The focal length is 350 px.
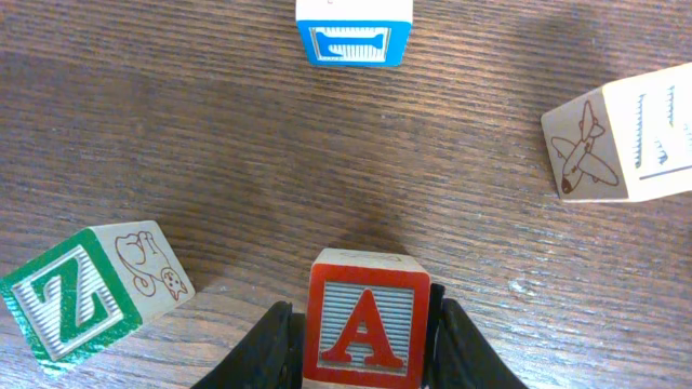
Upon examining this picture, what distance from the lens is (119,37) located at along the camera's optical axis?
0.418ft

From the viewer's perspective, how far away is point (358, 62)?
0.388 ft

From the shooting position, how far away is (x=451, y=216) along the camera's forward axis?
120mm

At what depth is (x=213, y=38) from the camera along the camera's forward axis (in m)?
0.126

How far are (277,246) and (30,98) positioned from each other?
0.107 metres

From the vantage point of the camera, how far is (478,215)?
120 millimetres

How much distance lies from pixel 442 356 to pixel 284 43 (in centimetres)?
11.0

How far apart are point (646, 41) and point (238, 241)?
157 millimetres

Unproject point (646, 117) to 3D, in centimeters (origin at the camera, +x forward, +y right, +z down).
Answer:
(8.7, 7.6, -1.9)

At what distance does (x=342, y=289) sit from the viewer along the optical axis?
87 millimetres

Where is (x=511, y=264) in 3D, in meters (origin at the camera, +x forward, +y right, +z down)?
(0.119, 0.058, 0.024)

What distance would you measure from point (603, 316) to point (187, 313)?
143mm

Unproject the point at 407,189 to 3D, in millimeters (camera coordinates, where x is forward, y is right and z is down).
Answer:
(121, 22, -1)

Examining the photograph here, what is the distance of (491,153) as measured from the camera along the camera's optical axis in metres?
0.121

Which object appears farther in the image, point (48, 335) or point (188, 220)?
point (188, 220)

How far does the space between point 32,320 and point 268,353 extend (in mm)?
75

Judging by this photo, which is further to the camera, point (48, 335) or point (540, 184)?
point (540, 184)

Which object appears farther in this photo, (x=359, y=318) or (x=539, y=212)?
(x=539, y=212)

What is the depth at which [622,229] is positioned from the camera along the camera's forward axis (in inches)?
4.64

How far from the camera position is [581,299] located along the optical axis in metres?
0.118

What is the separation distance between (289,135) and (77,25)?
9.0cm
